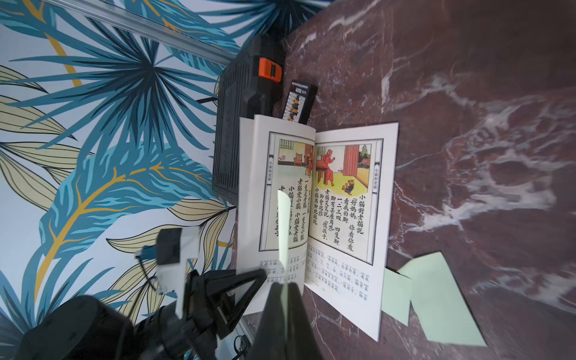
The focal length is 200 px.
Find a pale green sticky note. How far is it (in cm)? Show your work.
Location: (445, 316)
Edge pixels: (418, 317), (462, 296)
Span in pixels = √((462 - 418)² + (317 - 296)²) = 49 px
Physical span ≈ 5.1 cm
Distance = focal length · physical span / span in pixels = 200 · 5.1 / 49 = 20.8 cm
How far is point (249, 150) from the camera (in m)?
0.26
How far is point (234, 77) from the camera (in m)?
0.53
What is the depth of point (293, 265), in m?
0.32
